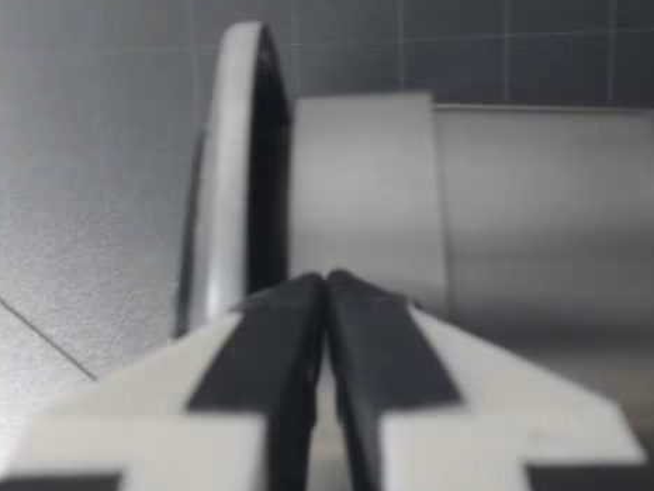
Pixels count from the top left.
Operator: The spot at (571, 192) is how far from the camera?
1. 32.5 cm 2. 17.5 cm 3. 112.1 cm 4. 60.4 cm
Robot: 2. 17.5 cm
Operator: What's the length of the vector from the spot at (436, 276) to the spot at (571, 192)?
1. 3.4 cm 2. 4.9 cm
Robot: 1. 3.4 cm
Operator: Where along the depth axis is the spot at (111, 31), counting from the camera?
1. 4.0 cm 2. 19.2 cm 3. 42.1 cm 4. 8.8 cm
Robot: 3. 42.1 cm
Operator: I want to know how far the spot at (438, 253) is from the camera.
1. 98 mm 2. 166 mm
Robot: 2. 166 mm
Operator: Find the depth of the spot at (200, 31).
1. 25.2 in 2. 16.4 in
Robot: 2. 16.4 in
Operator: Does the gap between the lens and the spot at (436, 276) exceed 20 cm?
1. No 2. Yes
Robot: 1. No
